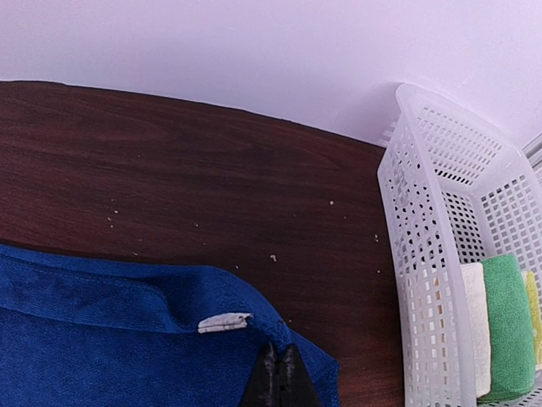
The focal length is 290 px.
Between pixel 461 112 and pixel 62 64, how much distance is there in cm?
45.2

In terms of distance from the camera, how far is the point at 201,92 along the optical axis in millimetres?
285

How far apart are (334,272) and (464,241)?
0.203 m

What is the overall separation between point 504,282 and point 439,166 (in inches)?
6.65

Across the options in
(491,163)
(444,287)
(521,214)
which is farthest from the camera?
(491,163)

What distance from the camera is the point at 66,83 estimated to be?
254 mm

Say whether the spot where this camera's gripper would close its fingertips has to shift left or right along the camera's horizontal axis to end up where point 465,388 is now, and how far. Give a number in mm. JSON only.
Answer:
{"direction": "right", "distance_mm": 109}

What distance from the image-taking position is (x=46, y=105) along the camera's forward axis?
0.232 metres

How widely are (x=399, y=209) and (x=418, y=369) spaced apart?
0.145m

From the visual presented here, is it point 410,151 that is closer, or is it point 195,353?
point 195,353

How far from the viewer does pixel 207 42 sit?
234 mm

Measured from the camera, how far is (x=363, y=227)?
0.281 m

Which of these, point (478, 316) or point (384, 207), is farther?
point (384, 207)

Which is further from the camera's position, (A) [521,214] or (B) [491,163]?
(B) [491,163]

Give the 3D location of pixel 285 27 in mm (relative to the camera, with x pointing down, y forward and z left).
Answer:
(-153, 222, -9)

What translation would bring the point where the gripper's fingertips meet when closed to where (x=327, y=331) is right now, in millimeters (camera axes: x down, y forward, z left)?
(53, 127, -41)

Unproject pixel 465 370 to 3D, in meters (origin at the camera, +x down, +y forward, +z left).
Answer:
(0.098, 0.122, -0.111)

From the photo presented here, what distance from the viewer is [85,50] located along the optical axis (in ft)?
0.733

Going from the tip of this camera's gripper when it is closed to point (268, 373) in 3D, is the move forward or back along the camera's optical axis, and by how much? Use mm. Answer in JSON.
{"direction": "back", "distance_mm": 21}

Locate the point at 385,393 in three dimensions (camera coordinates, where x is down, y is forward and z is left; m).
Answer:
(0.170, 0.204, -0.098)

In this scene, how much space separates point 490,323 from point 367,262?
14.7 centimetres

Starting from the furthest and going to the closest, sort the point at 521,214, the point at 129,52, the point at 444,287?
the point at 521,214, the point at 129,52, the point at 444,287

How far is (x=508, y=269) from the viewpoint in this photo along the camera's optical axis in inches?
8.80

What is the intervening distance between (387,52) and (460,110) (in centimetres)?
11.6

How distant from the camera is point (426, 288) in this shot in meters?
0.194

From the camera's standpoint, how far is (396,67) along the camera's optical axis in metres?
0.249

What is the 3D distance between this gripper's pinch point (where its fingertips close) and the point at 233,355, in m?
0.112
